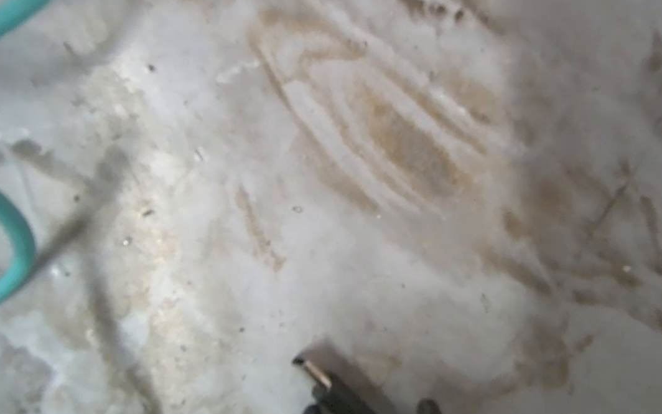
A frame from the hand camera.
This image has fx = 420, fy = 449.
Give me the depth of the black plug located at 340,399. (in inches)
3.8 in
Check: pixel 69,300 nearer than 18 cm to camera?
yes
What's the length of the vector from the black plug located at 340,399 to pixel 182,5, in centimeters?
8.4 cm
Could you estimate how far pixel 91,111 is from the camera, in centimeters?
8.8 cm
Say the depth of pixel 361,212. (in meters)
0.089 m
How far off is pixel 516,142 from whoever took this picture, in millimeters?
85 mm
